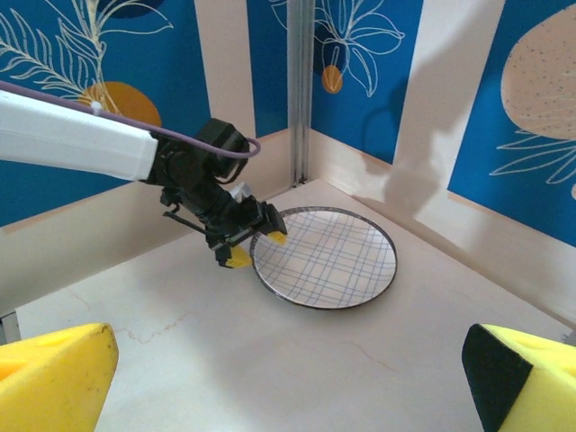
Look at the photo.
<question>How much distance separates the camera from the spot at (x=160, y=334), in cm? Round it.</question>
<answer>56cm</answer>
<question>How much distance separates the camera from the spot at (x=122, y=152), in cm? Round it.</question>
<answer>36cm</answer>
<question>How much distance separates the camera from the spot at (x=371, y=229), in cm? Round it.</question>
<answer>71cm</answer>
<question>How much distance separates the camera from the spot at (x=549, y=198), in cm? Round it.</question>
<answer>53cm</answer>
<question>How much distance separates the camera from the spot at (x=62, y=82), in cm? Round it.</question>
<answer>54cm</answer>
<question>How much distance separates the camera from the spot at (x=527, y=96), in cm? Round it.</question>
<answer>50cm</answer>
